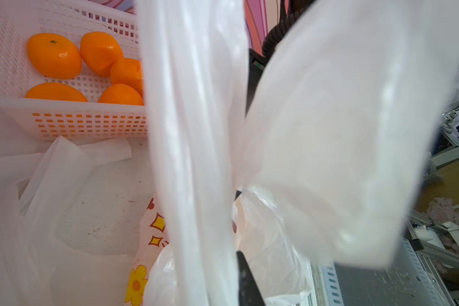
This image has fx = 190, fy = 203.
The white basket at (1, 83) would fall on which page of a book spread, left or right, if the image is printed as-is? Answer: Left
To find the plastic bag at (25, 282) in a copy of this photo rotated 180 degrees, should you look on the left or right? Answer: Right
